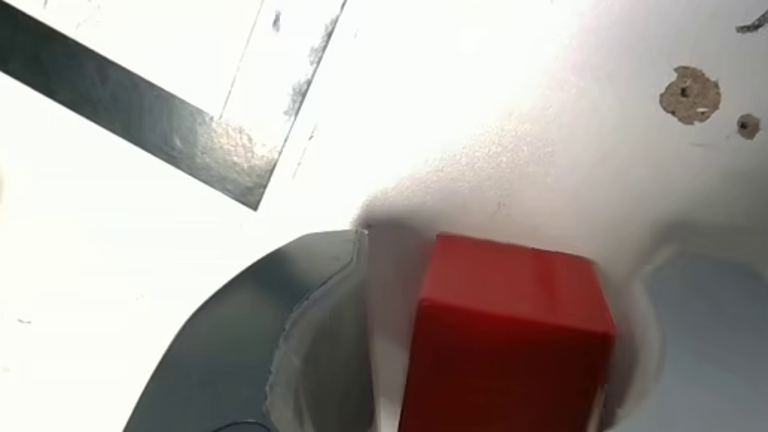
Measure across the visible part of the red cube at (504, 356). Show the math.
Real size: about 3.8 cm
Endpoints: (413, 342), (605, 373)
Apparent size = sqrt((605 - 413)^2 + (373 - 342)^2) = 194 px
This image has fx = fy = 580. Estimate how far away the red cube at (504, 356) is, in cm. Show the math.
Distance from the camera = focal length * real size / apparent size = 580 * 3.8 / 194 = 11.4 cm
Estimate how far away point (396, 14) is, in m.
0.131
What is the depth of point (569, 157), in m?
0.136
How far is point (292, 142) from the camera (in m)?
0.149
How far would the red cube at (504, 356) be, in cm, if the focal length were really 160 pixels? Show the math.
Distance from the camera = focal length * real size / apparent size = 160 * 3.8 / 194 = 3.1 cm
